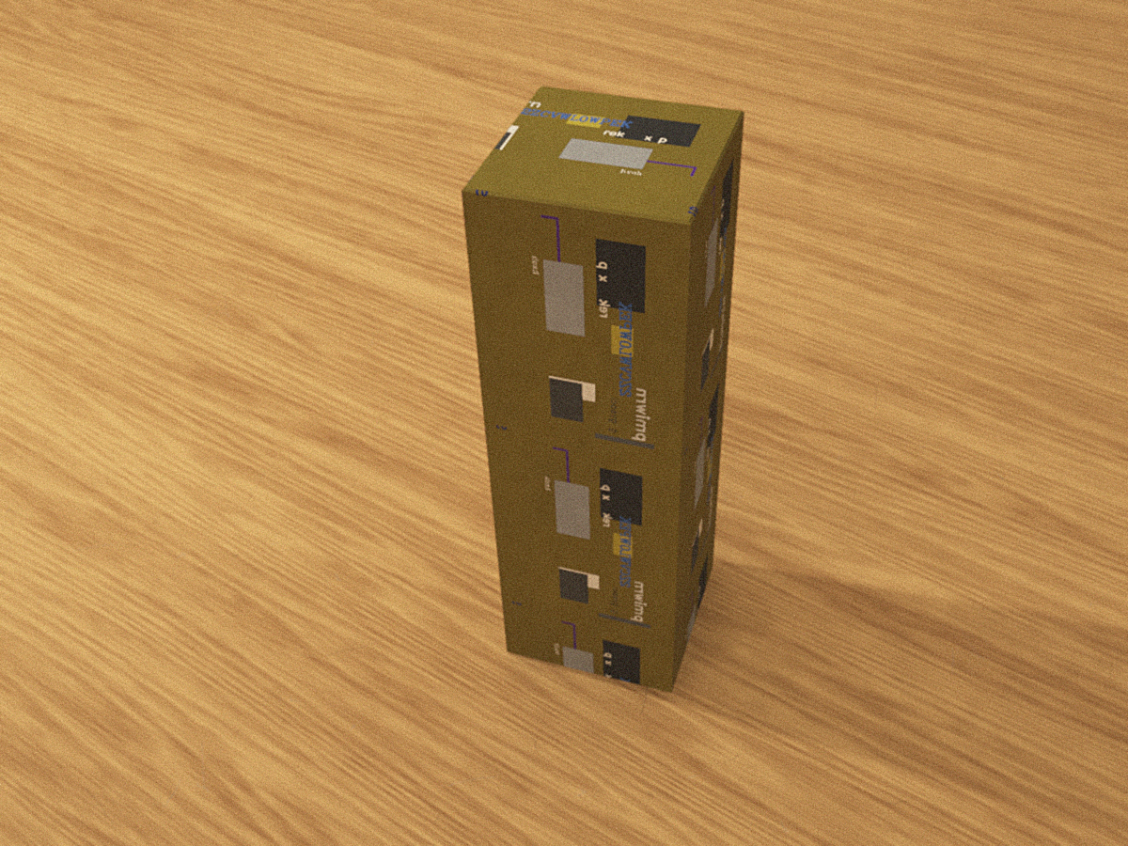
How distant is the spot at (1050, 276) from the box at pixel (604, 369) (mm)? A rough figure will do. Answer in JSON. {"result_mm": 390}
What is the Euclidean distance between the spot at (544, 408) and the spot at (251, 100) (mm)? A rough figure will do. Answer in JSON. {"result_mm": 554}
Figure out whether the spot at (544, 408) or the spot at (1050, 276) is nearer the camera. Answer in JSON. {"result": "spot at (544, 408)"}
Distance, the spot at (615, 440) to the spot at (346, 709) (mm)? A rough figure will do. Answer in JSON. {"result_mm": 162}
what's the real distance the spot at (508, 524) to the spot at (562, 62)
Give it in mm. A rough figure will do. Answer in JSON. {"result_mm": 538}
